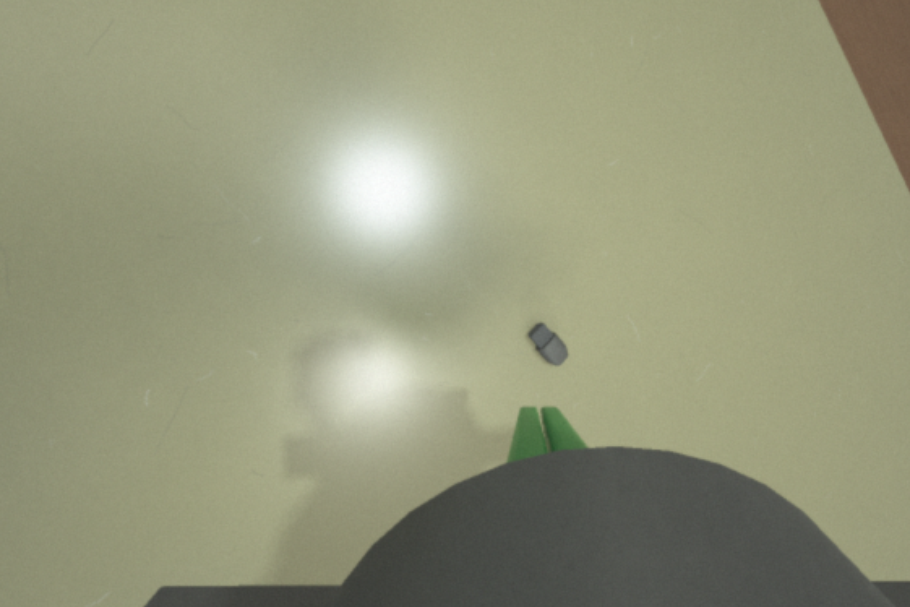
Question: Where does the plug sit laterally compared with the fingertips? No need to be exact. Say it as you would aloud.
Answer: Two centimetres right

Question: Along the approach axis only, how far from the fingertips to the plug? No need to be exact. Say it as you would aloud.
Answer: Eleven centimetres

Question: What's the range from the camera to the surface at (403,85)? No need to be exact. Say it as you would aloud.
Answer: Twenty-three centimetres

Question: Is the surface at (412,349) within a radius of 20 centimetres around the gripper fingertips? (yes/no)
Answer: Yes

Question: Estimate the straight-line distance from the gripper tips to the surface at (821,54). No need to be exact. Say it as you would aloud.
Answer: Forty-three centimetres

Question: Sideways move to line up with the surface at (403,85), please. No need to be exact. Say it as you would aloud.
Answer: Seven centimetres left

